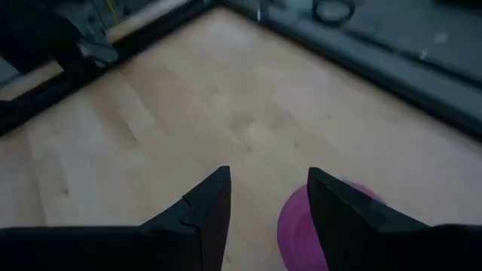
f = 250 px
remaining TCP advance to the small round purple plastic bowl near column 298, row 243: 12.8 cm
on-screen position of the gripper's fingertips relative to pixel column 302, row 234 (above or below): above
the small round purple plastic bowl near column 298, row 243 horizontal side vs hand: right
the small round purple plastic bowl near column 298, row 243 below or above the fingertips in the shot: below
